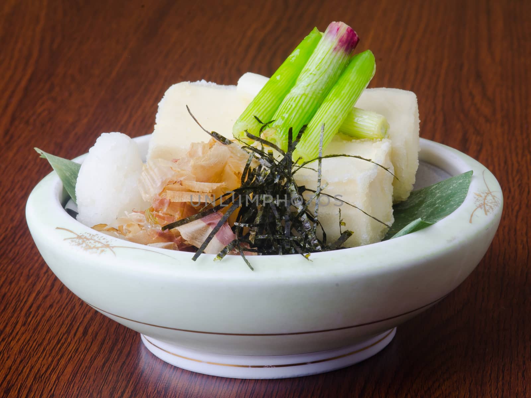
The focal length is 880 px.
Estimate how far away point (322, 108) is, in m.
0.355
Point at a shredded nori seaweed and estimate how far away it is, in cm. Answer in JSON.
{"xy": [272, 203], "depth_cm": 31.5}
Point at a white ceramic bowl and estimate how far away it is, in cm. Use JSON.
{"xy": [277, 286], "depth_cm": 28.2}
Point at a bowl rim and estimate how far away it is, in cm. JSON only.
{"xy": [277, 265], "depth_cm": 28.5}
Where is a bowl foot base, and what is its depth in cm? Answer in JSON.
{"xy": [267, 361], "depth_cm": 31.9}
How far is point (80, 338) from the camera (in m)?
0.359
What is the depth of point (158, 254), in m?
0.291
